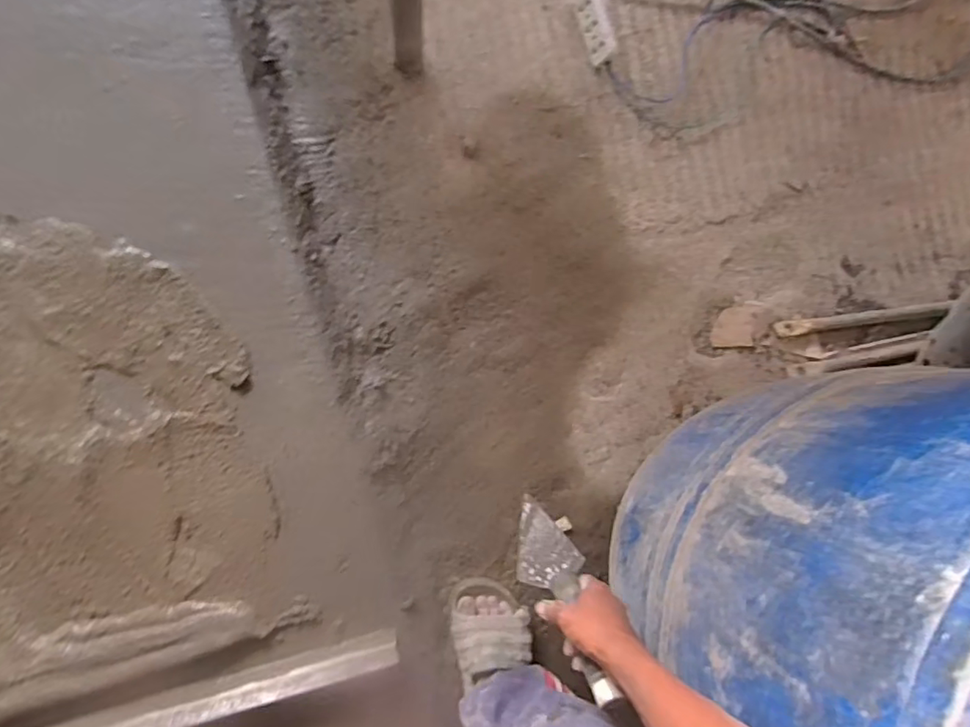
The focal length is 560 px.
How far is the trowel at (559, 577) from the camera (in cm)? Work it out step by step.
Opposite edges: (518, 533), (621, 695)
Actual span ≈ 22.2 cm
Apparent span = √((621 − 518)² + (695 − 533)²) = 192 px
Distance from the camera = focal length × actual span ÷ apparent span = 560 × 22.2 ÷ 192 = 64.8 cm
